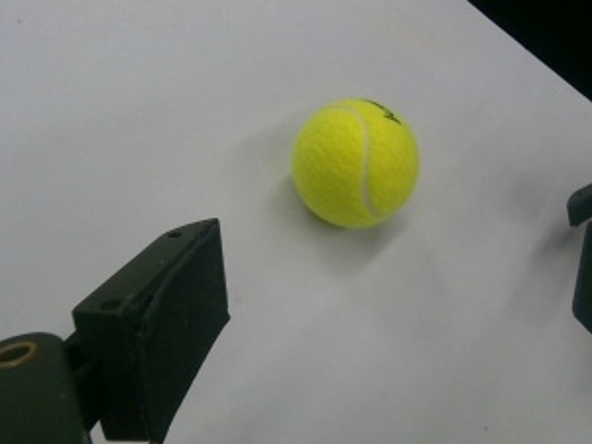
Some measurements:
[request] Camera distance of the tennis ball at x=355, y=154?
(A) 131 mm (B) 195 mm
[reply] (B) 195 mm
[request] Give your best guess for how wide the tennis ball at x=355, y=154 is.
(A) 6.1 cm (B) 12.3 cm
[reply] (A) 6.1 cm
